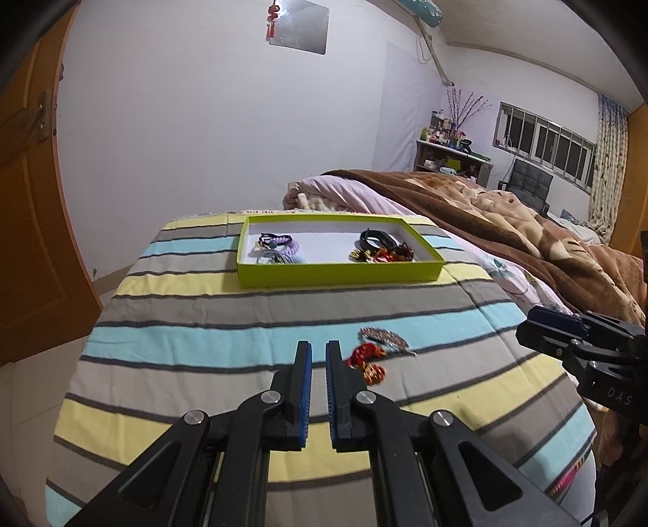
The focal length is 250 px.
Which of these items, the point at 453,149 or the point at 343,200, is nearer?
the point at 343,200

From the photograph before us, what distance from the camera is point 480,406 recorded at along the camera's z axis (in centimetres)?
18.1

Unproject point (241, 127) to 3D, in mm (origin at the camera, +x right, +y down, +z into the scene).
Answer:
(-422, -819, 1070)

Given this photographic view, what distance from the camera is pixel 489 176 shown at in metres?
1.951

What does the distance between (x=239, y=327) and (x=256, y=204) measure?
1302 millimetres

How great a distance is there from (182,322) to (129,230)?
3.689ft

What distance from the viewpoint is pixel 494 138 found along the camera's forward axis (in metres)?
1.795

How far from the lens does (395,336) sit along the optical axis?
0.247 metres

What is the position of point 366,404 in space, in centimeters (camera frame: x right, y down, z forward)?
(1.5, 4.0, 7.4)

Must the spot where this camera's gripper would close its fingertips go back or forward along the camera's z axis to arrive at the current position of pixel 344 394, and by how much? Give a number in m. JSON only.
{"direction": "back", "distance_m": 0.049}

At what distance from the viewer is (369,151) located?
1768 mm

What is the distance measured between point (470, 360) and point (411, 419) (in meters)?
0.209

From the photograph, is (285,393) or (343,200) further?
(343,200)

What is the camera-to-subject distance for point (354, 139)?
5.271 ft

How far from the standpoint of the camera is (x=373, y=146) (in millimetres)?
1765

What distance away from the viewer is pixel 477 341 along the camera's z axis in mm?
251

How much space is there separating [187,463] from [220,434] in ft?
0.057

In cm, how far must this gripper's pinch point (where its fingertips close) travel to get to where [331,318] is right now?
13.6

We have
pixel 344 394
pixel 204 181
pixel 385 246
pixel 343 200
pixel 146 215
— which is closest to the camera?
pixel 344 394

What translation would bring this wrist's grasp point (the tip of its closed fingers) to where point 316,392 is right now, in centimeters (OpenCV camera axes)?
(-0.4, 5.6, 6.3)

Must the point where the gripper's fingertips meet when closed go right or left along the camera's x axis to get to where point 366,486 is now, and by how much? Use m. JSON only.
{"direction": "right", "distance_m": 0.032}

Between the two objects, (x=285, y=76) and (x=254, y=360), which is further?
(x=285, y=76)

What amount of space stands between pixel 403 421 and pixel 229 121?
137.8 cm

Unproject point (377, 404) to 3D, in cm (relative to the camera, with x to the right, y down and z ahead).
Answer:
(1.8, 4.0, 7.4)

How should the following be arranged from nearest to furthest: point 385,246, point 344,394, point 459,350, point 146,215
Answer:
1. point 344,394
2. point 459,350
3. point 385,246
4. point 146,215

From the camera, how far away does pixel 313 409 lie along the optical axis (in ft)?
0.593

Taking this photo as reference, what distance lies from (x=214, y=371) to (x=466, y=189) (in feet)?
4.700
